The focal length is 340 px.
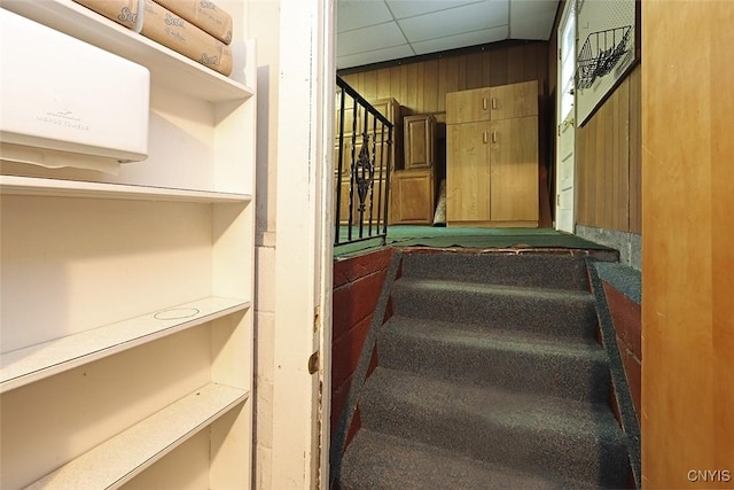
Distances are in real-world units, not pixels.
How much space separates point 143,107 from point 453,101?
439 cm

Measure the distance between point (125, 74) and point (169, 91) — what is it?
1.02 feet

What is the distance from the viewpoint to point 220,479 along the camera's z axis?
41.0 inches

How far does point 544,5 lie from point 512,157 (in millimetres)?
1557

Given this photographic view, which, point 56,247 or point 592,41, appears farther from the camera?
point 592,41

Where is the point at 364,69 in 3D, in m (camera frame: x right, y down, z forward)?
(-0.04, -2.75, 5.38)

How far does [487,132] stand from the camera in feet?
14.1

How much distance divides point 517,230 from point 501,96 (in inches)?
66.6

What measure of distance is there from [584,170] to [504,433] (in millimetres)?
2125

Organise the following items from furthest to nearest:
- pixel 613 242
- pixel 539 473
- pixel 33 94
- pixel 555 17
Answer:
1. pixel 555 17
2. pixel 613 242
3. pixel 539 473
4. pixel 33 94

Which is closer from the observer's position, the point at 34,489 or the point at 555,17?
the point at 34,489

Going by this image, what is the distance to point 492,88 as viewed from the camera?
4270 mm

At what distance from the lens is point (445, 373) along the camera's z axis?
1.53m

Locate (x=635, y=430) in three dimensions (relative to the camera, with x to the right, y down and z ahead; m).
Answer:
(0.85, 0.58, 1.08)

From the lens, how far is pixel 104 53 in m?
0.62

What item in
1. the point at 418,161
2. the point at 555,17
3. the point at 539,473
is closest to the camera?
the point at 539,473

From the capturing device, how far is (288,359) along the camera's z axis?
3.03 ft

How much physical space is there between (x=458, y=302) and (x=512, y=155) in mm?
3084

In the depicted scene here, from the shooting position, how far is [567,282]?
180cm

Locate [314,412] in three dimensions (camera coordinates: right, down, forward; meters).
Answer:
(-0.14, 0.45, 0.92)

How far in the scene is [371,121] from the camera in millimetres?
4617

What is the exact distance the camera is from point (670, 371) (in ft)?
2.16

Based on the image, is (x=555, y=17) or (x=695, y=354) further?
(x=555, y=17)
